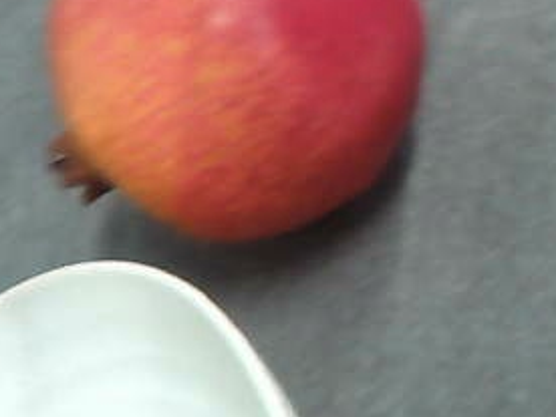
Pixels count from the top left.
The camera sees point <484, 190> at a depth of 21.0 centimeters.
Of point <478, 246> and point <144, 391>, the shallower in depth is point <144, 391>.
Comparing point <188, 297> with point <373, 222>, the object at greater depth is point <373, 222>.
